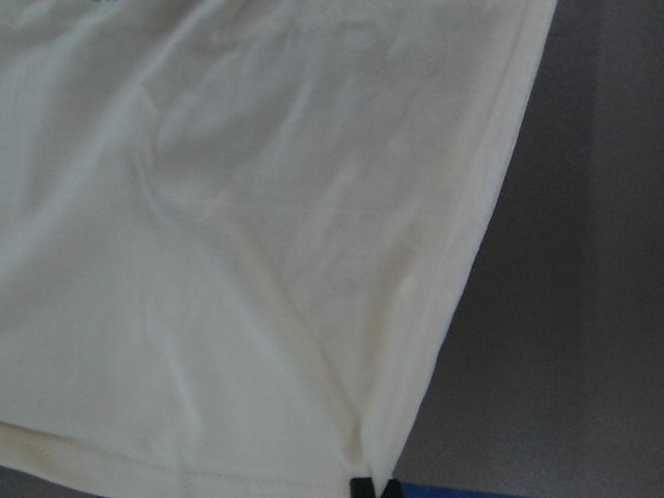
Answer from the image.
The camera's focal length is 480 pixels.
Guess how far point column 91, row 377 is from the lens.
Around 221 millimeters.
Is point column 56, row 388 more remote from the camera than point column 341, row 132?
Yes.
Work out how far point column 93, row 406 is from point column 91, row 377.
Around 14 millimeters.
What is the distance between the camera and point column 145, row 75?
Around 199 millimeters.
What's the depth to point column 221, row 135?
Around 198 millimeters.
